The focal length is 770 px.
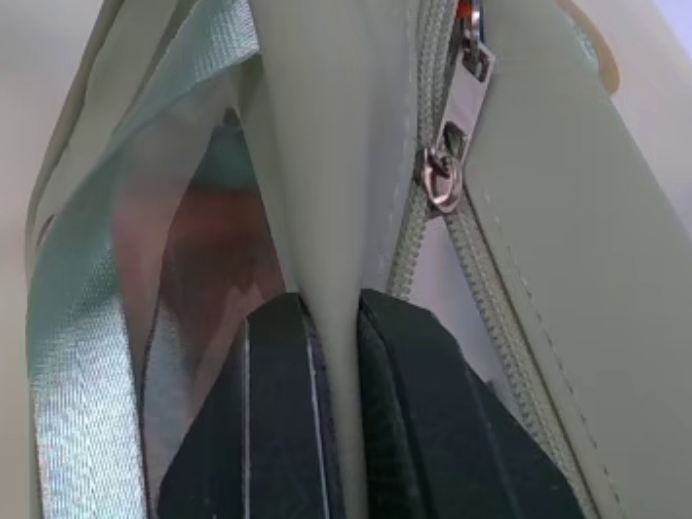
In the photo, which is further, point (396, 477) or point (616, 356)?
point (616, 356)

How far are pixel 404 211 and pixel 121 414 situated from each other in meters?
0.063

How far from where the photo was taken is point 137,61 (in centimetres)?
15.2

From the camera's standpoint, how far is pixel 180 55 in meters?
0.118

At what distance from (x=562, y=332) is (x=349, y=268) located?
0.035 meters

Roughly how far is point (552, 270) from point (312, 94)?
4.3cm

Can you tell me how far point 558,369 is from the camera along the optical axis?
102mm

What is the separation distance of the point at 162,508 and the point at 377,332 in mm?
28

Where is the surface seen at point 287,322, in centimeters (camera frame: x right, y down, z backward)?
(-0.6, 0.7, -8.0)

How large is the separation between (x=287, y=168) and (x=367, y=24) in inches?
1.14

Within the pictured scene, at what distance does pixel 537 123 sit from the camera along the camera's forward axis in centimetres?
13.1

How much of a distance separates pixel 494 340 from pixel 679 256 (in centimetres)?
3.7

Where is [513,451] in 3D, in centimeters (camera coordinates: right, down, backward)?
(1.4, 1.6, -6.8)

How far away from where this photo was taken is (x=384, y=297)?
86 millimetres

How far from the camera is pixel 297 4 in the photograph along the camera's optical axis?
0.334 feet

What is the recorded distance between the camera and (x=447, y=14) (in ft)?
0.417

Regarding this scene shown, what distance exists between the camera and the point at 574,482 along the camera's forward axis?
9.9 centimetres

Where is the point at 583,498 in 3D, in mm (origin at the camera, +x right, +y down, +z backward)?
(26, 26, -88)

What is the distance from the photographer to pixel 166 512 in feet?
0.204

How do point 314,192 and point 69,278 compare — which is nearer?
point 314,192

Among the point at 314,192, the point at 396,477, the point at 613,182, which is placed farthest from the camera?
the point at 613,182

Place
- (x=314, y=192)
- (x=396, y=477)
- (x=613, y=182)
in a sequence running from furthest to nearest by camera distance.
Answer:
(x=613, y=182) → (x=314, y=192) → (x=396, y=477)
